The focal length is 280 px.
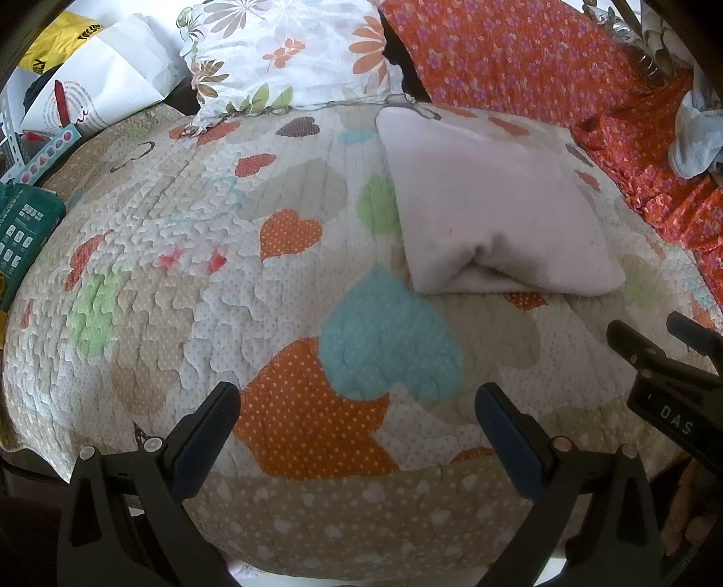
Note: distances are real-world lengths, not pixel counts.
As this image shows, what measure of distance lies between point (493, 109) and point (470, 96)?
65mm

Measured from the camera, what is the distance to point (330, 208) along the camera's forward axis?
0.773 ft

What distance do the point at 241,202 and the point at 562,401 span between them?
31.9cm

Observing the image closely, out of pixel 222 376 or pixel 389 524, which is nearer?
pixel 389 524

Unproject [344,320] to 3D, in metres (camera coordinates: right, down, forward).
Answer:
(-0.008, 0.011, 0.168)

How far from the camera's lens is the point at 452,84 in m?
0.445

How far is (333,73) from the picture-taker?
362 mm

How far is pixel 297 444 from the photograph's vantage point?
0.427 ft

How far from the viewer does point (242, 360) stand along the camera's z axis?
153 mm

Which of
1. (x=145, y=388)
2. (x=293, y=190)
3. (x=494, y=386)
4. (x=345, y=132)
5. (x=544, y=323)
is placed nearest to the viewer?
(x=494, y=386)

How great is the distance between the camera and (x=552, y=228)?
17.2 centimetres

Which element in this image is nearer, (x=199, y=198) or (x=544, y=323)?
(x=544, y=323)

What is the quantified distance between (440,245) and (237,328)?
5.26 inches

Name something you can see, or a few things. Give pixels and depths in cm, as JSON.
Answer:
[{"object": "heart-patterned quilt", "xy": [204, 271], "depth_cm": 19.1}]

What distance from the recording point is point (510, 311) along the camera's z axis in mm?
168

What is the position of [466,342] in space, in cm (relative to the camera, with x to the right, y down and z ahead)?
(6.5, 2.3, 15.7)

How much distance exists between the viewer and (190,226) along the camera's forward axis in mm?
230

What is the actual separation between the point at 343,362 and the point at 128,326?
16.8 cm
